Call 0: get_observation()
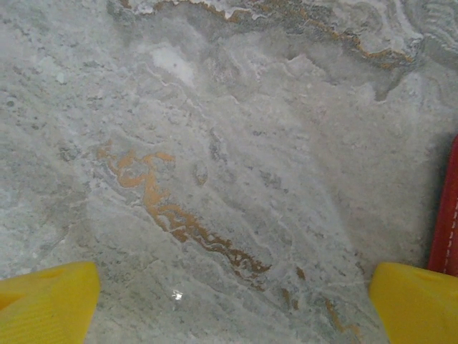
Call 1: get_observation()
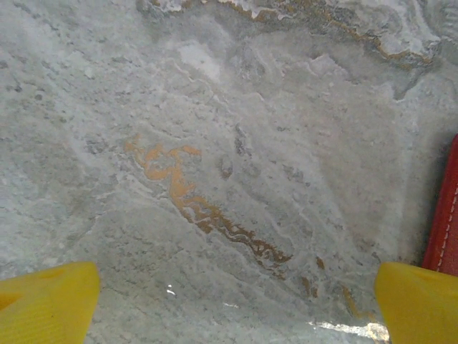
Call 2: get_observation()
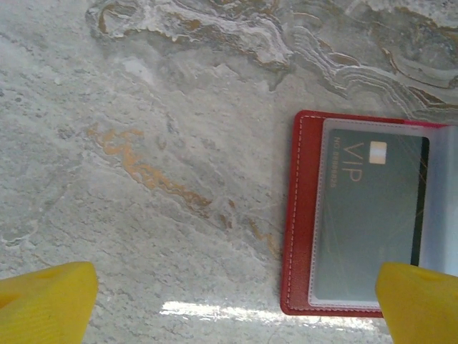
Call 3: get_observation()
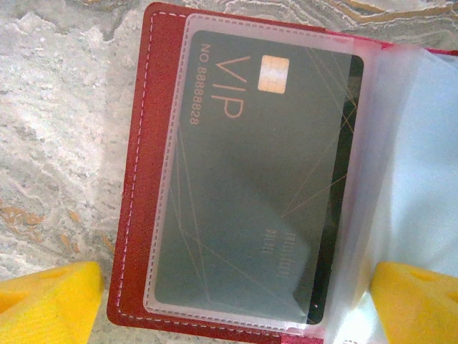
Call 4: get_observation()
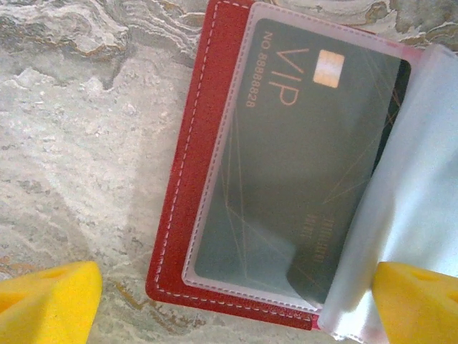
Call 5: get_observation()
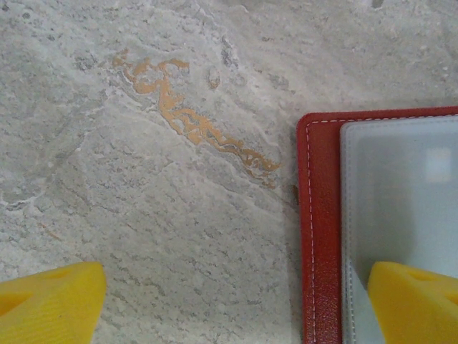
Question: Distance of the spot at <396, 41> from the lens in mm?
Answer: 98 mm.

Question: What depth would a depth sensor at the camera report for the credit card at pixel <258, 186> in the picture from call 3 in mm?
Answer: 87 mm.

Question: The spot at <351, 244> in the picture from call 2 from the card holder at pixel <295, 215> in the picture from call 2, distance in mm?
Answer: 33 mm.

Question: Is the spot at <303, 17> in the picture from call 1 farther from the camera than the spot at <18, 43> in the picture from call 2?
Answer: No.

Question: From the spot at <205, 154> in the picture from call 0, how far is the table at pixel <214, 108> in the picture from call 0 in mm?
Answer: 16 mm.

